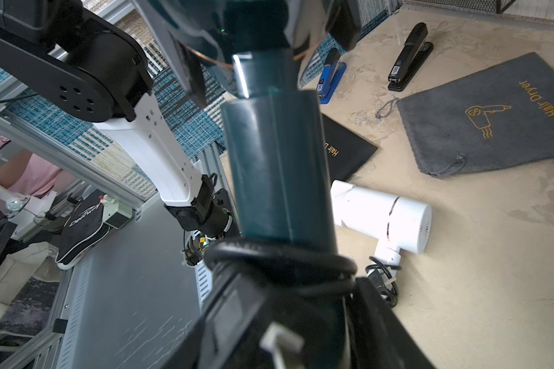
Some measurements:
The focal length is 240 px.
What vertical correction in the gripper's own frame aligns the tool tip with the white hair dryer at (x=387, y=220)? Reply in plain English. The TCP, moving up or down in the end effector's frame to center on the white hair dryer at (x=387, y=220), needs to go 146mm down.
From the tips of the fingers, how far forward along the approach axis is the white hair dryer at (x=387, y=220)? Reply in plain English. In the gripper's forward direction, the gap from the tips to the white hair dryer at (x=387, y=220) measures 212mm.
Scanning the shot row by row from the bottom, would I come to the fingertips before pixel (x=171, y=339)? No.
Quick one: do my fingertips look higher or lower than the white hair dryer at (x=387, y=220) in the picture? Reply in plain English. In the picture, the fingertips appear lower than the white hair dryer at (x=387, y=220).
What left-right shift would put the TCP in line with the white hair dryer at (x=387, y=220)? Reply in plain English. The lateral shift required before the jaws line up with the white hair dryer at (x=387, y=220) is 125mm to the right.
